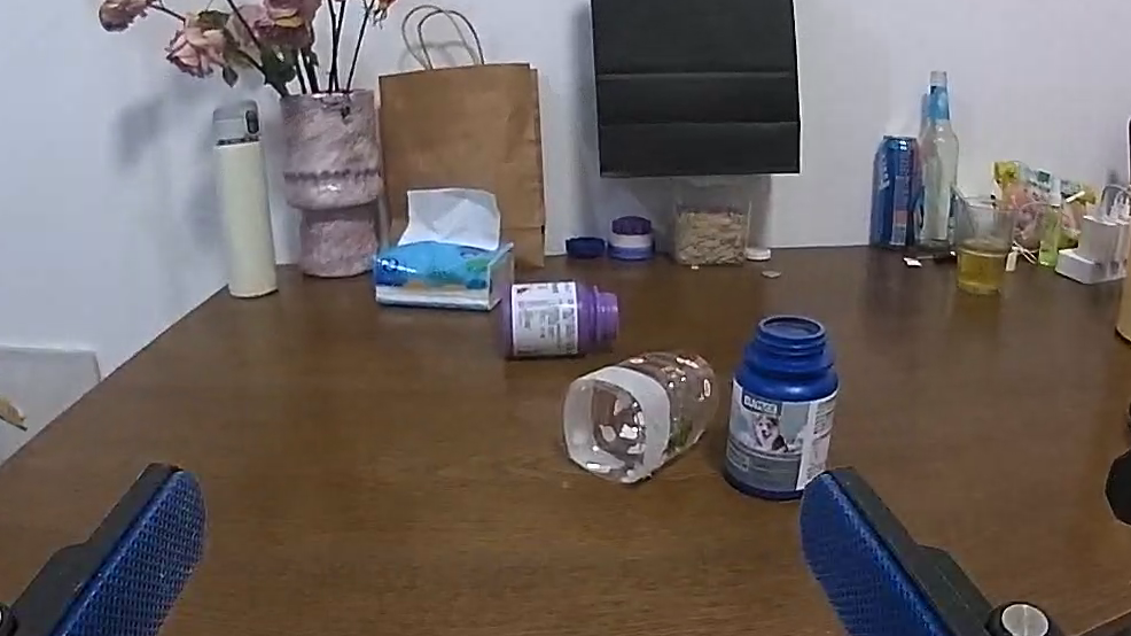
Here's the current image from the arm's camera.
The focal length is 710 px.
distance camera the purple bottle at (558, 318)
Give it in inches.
around 23.0 in
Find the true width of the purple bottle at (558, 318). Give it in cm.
around 6.5 cm
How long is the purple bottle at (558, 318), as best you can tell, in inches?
around 3.9 in
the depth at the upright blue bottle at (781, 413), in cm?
around 36.2 cm
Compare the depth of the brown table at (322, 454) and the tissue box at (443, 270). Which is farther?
the tissue box
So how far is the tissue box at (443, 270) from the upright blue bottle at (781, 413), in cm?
around 44.1 cm
